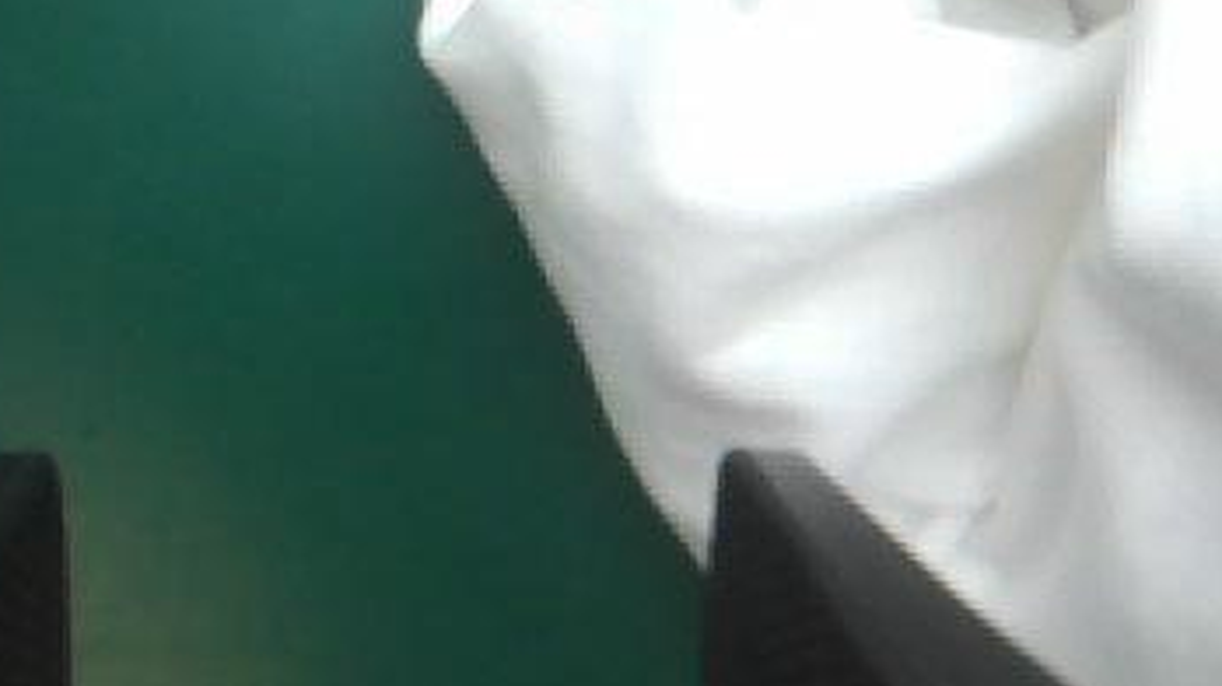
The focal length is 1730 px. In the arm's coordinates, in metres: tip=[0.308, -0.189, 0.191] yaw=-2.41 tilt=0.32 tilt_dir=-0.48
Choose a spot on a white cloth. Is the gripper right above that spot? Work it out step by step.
White cloth: at (982, 85)
Where the gripper would land: (491, 301)
Gap right in the image ~ 0.056 m
Gap up in the image ~ 0.029 m
Image right, in the arm's axes = (cos(yaw), sin(yaw)) = (cos(-2.41), sin(-2.41)) = (-0.744, -0.668)
Image up, in the arm's axes = (-sin(yaw), cos(yaw)) = (0.668, -0.744)
Move = gap right * image right + gap up * image up = 0.056 * (-0.744, -0.668) + 0.029 * (0.668, -0.744) = (-0.022, -0.059) m
Goal = tip + move = (0.308, -0.189) + (-0.022, -0.059) = (0.286, -0.248) m
Length of the move = sqrt((-0.022)**2 + (-0.059)**2) = 0.063 m
Lined up (within 0.02 m)? 0.063 >= 0.02, so no
